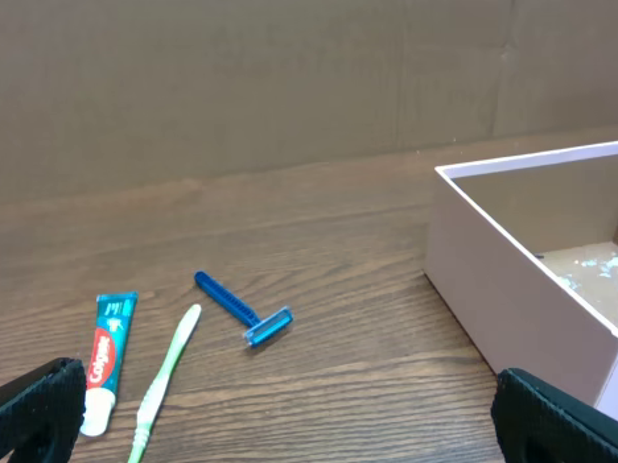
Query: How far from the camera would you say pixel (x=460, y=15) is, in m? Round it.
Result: 0.55 m.
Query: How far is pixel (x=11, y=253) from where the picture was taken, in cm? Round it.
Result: 46 cm.
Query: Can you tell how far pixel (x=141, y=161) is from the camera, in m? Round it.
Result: 0.57 m.
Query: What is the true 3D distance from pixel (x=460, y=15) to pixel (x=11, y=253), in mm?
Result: 611 mm.
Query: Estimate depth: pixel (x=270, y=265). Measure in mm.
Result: 416 mm.
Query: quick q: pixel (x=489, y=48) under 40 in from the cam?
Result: Yes.
